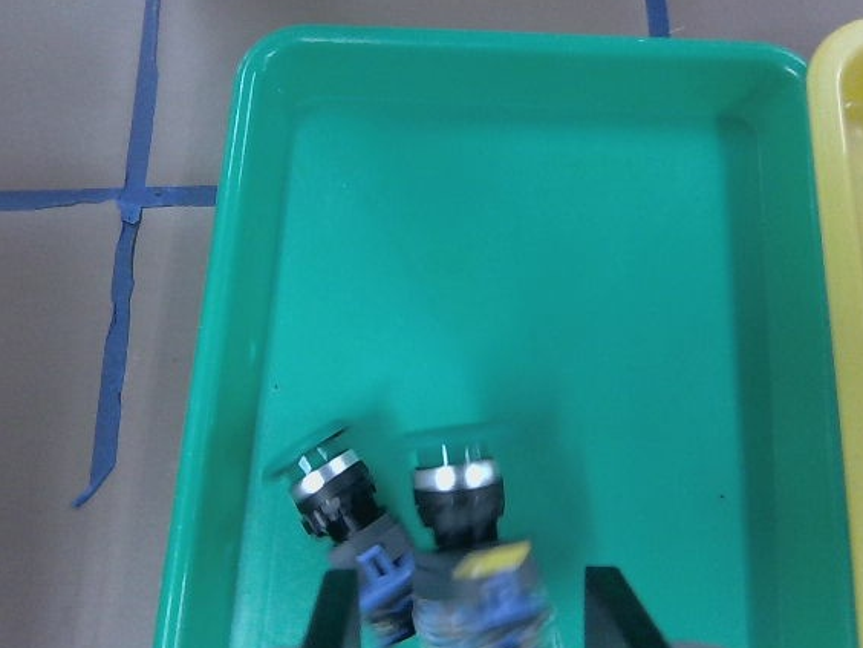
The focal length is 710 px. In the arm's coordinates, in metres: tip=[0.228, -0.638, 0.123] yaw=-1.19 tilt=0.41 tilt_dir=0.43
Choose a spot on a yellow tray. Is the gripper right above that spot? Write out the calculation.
Yellow tray: pixel (859, 66)
Where the gripper would land: (464, 598)
Error right in the picture: about 0.175 m
Error up in the picture: about 0.205 m
Picture right, in the arm's axes = (cos(yaw), sin(yaw)) = (cos(-1.19), sin(-1.19)) = (0.372, -0.928)
Picture up, in the arm's axes = (-sin(yaw), cos(yaw)) = (0.928, 0.372)
Move = error right * picture right + error up * picture up = 0.175 * (0.372, -0.928) + 0.205 * (0.928, 0.372) = (0.255, -0.086) m
Goal = tip + move = (0.228, -0.638) + (0.255, -0.086) = (0.483, -0.724) m
Length of the move = sqrt(0.255^2 + (-0.086)^2) = 0.269 m
Lined up (within 0.02 m)? 0.269 >= 0.02, so no
